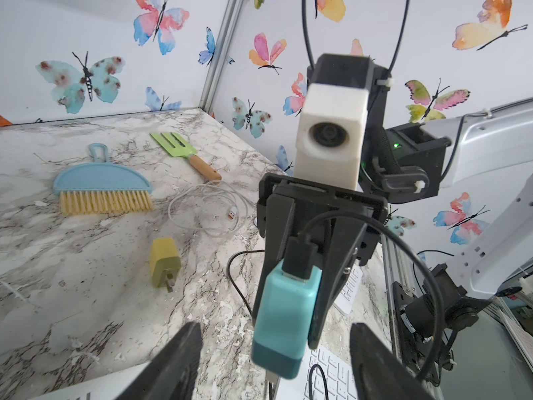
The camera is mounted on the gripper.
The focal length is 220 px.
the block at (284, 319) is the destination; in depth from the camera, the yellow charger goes closer
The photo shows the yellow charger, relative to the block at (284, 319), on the left.
